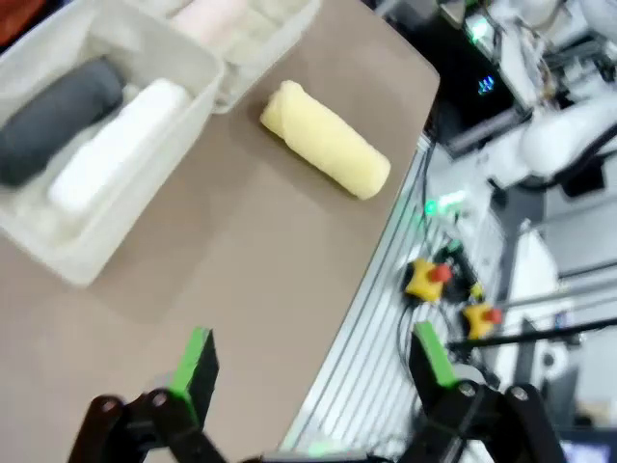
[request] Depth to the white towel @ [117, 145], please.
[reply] 341 millimeters.
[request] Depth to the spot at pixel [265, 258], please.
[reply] 469 millimeters.
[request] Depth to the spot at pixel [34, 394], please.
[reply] 278 millimeters.
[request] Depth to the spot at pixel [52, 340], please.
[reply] 308 millimeters.
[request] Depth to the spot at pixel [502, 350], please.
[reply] 863 millimeters.
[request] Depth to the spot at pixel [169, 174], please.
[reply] 418 millimeters.
